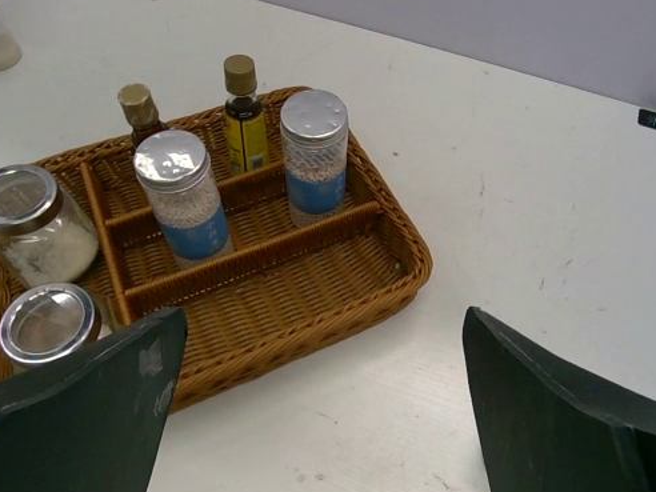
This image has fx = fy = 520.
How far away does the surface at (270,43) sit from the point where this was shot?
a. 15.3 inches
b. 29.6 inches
b
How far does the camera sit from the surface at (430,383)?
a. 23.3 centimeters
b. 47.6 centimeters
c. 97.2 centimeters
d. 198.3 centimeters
b
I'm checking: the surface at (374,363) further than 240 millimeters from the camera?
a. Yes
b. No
a
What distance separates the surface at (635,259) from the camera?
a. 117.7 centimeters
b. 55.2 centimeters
b
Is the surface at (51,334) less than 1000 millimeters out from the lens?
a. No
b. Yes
b
